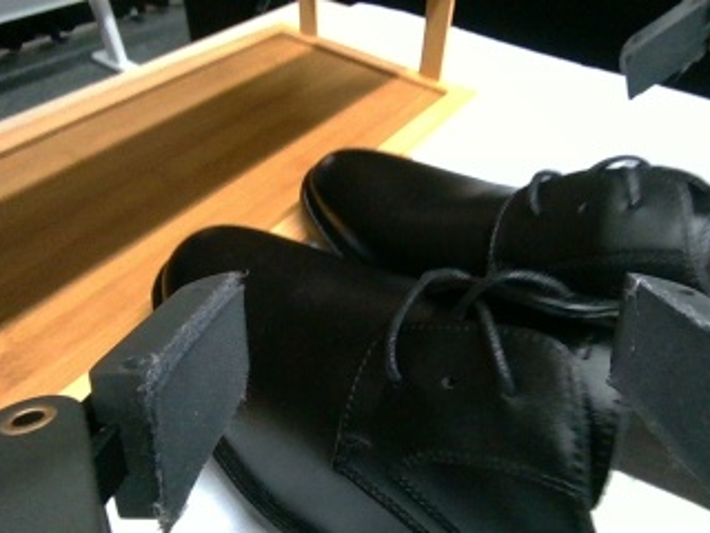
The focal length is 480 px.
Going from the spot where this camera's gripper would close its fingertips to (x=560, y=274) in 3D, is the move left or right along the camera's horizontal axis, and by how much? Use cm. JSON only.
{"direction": "right", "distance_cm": 5.8}

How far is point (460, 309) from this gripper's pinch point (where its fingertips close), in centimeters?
3.4

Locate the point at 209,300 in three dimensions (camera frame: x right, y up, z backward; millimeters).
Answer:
(-24, -6, -83)

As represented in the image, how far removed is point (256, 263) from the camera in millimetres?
200

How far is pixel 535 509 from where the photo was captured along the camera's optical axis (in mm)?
111

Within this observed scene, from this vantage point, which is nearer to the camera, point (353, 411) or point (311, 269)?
point (353, 411)

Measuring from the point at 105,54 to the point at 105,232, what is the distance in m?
2.022

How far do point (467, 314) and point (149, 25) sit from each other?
2.456 metres

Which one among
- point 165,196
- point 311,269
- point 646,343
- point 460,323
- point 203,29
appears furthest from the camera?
point 203,29

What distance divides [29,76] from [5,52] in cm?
25.2

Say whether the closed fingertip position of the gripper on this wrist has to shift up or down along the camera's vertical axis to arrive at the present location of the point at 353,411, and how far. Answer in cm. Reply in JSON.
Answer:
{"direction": "down", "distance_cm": 3.5}

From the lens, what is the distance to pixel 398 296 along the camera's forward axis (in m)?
0.164

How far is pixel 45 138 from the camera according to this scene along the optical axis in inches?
13.66

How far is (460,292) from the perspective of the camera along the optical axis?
0.149 meters

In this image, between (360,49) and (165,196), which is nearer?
(165,196)

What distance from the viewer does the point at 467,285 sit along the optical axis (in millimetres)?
148

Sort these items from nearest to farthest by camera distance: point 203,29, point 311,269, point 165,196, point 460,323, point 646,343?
point 646,343 < point 460,323 < point 311,269 < point 165,196 < point 203,29

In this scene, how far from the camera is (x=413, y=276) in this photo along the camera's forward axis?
0.726ft

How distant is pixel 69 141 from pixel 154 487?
0.348 metres

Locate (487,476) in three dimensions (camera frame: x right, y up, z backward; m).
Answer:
(0.033, -0.052, -0.116)

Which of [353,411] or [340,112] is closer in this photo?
[353,411]

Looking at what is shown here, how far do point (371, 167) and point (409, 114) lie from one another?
0.147 meters

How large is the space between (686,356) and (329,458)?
0.105m

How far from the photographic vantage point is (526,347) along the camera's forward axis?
0.408 feet

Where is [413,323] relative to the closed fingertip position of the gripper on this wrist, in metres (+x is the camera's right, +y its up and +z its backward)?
(0.000, -0.010, -0.033)

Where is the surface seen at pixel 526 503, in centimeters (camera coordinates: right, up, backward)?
(4.1, -5.6, -11.1)

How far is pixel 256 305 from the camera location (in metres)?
0.185
